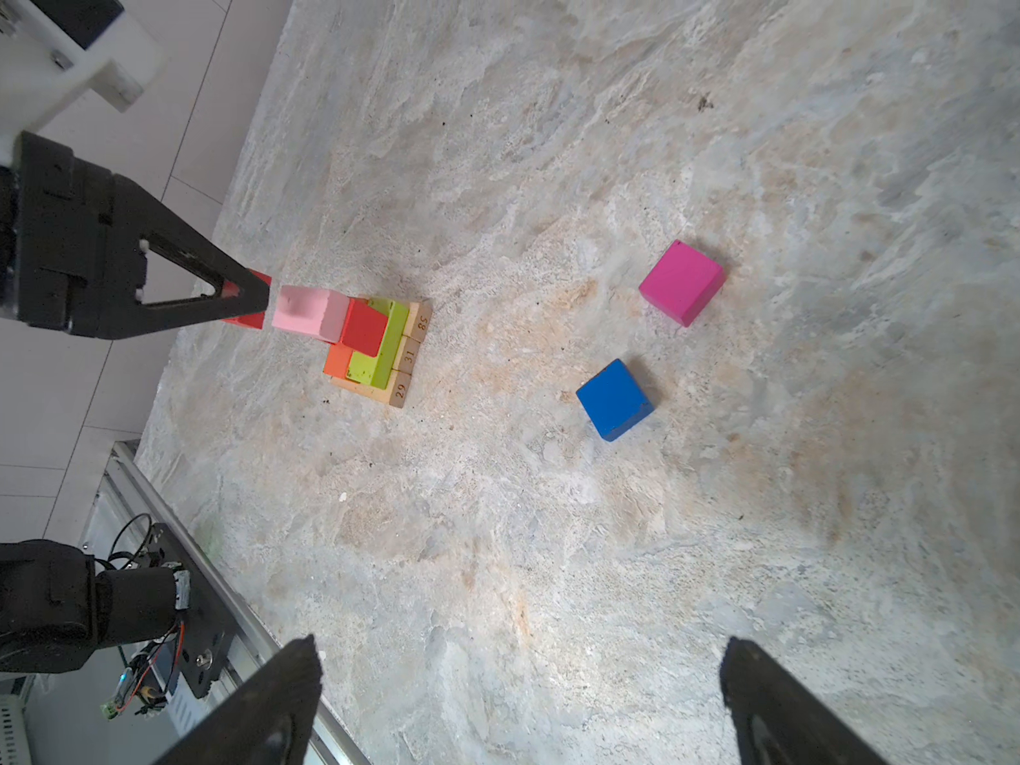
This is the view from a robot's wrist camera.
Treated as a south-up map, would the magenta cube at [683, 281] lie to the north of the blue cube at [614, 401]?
no
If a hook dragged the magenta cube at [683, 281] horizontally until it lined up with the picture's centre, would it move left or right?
left
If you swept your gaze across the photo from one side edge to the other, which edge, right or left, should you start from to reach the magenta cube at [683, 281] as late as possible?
left
